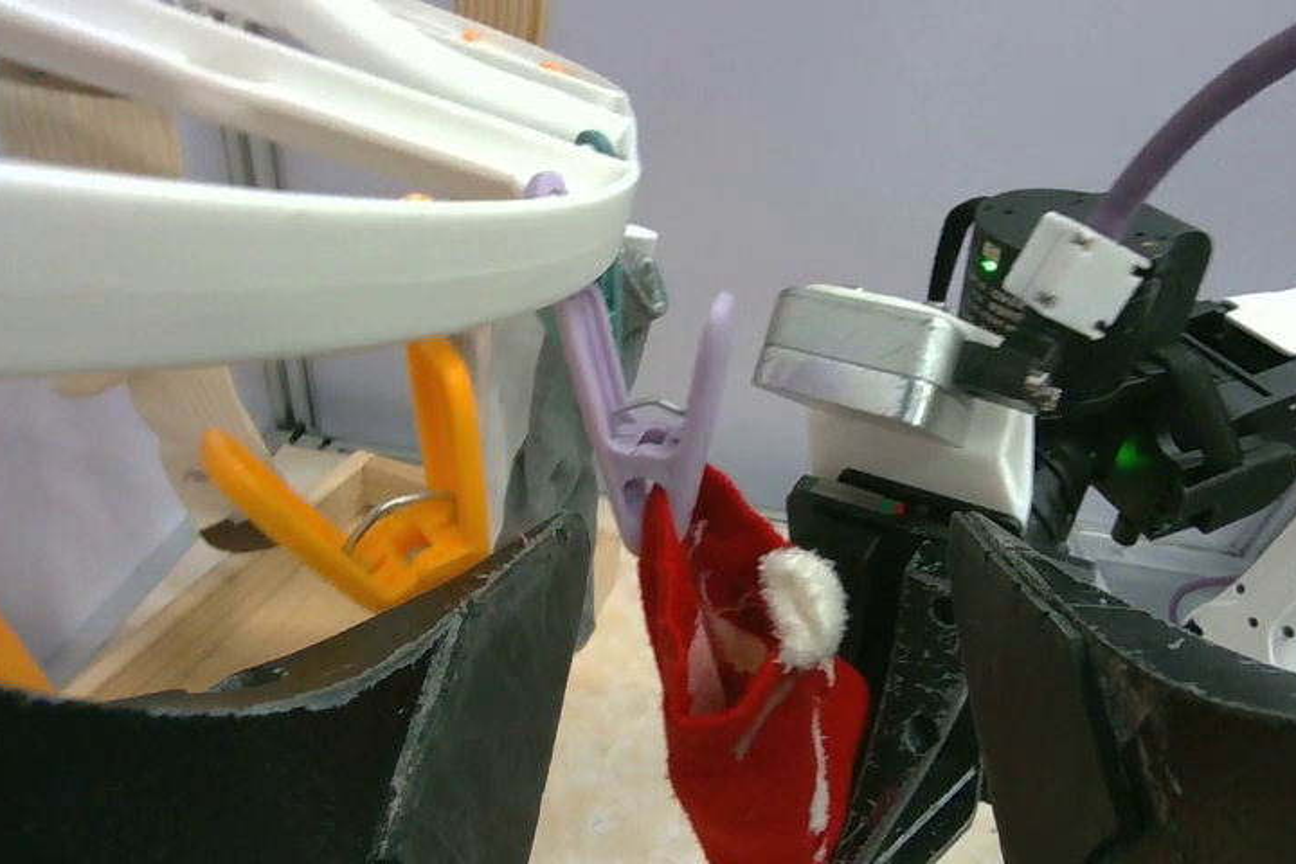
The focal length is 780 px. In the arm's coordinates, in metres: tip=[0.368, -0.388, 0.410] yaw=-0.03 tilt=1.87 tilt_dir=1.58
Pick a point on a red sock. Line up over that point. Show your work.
Red sock: pixel (765, 697)
Spot straight below the gripper: (736, 700)
Gap right in the picture ≈ 0.006 m
Gap up in the picture ≈ -0.001 m
Picture right, in the arm's axes = (cos(yaw), sin(yaw)) = (cos(-0.03), sin(-0.03)) = (1.000, -0.030)
Picture up, in the arm's axes = (-sin(yaw), cos(yaw)) = (0.030, 1.000)
Move = gap right × picture right + gap up × picture up = 0.006 × (1.000, -0.030) + (-0.001) × (0.030, 1.000) = (0.006, -0.001) m
Target = tip + move = (0.368, -0.388) + (0.006, -0.001) = (0.374, -0.389) m
Length of the move = √(0.006² + (-0.001)²) = 0.006 m
Lined up to begin with (within 0.02 m)? 0.006 < 0.02, so yes
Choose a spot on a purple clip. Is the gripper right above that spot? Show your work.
Purple clip: pixel (654, 450)
Spot straight below the gripper: (736, 700)
Gap right in the picture ≈ -0.023 m
Gap up in the picture ≈ 0.013 m
Picture right, in the arm's axes = (cos(yaw), sin(yaw)) = (cos(-0.03), sin(-0.03)) = (1.000, -0.030)
Picture up, in the arm's axes = (-sin(yaw), cos(yaw)) = (0.030, 1.000)
Move = gap right × picture right + gap up × picture up = -0.023 × (1.000, -0.030) + 0.013 × (0.030, 1.000) = (-0.023, 0.014) m
Target = tip + move = (0.368, -0.388) + (-0.023, 0.014) = (0.345, -0.374) m
Length of the move = √((-0.023)² + 0.014²) = 0.027 m
Lined up (within 0.02 m)? 0.027 ≥ 0.02, so no
